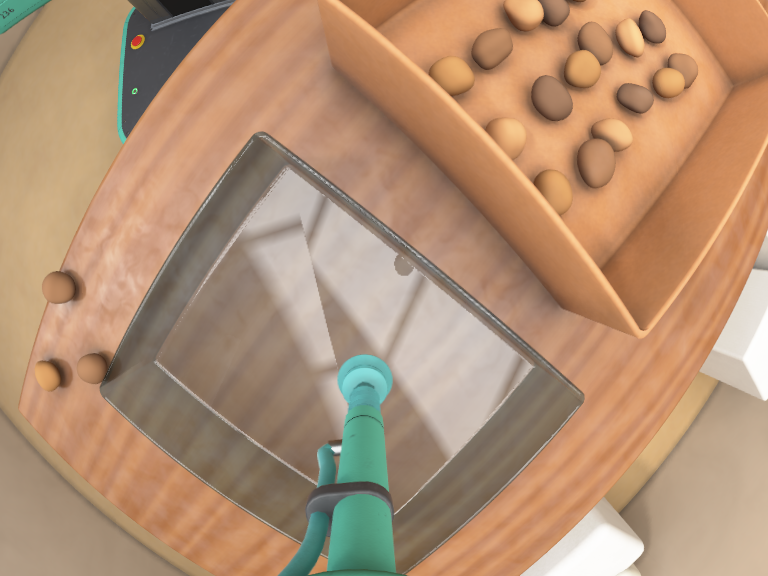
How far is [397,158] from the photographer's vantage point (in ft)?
1.373

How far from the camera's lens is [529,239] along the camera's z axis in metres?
0.354

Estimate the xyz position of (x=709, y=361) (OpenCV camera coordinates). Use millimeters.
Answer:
(1185, 267, 1026)

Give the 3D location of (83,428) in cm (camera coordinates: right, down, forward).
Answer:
(-47.5, 22.2, 44.8)

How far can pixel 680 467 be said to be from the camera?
3.866 ft

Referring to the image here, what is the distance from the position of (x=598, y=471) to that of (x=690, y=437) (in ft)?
4.333

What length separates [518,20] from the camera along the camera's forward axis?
1.195 feet

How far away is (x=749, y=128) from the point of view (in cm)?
30.9

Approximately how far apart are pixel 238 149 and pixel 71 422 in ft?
1.655

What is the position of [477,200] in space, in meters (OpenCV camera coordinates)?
(0.100, -0.094, 0.395)

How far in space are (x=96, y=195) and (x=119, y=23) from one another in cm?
123.5

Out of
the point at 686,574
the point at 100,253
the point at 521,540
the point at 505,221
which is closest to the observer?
the point at 505,221

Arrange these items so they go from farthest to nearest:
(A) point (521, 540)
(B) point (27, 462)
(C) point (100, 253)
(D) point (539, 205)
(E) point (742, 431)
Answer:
1. (B) point (27, 462)
2. (E) point (742, 431)
3. (A) point (521, 540)
4. (C) point (100, 253)
5. (D) point (539, 205)

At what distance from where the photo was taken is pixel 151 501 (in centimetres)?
46.6

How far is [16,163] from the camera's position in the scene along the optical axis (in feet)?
3.357

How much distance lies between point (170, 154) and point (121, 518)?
1734 mm

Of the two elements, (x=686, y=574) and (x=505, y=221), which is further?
(x=686, y=574)

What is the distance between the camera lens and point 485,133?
0.863ft

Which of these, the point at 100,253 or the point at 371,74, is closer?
the point at 371,74

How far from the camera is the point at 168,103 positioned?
0.397 m

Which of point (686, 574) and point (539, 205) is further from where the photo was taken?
point (686, 574)

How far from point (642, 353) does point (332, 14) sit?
562 millimetres

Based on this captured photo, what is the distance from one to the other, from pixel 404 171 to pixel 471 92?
5.01 inches
